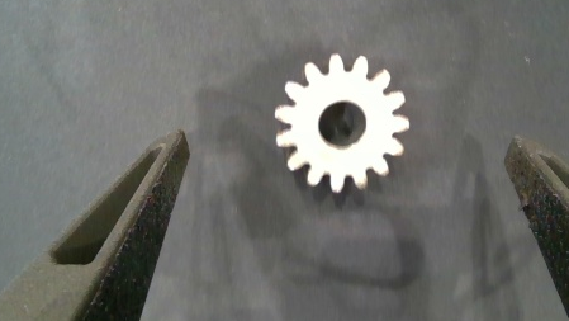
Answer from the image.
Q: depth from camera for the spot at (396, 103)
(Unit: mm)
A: 127
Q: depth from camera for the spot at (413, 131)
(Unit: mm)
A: 152
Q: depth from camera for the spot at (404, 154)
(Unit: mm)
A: 153
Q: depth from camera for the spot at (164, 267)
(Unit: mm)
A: 160
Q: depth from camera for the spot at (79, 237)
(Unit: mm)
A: 87
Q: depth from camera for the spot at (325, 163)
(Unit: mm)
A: 129
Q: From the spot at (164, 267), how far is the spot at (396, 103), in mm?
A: 105
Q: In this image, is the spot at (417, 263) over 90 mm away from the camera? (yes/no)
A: yes
